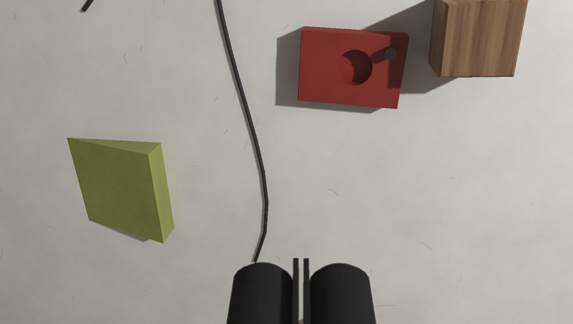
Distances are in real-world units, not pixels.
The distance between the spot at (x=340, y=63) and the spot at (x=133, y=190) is 0.20 m.
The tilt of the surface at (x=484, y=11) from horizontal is 0°.
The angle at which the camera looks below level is 62°.
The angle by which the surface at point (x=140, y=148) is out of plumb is 0°.
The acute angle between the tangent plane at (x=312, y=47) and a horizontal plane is 0°.
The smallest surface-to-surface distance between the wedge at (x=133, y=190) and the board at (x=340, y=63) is 0.12 m.
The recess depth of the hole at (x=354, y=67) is 0.01 m.
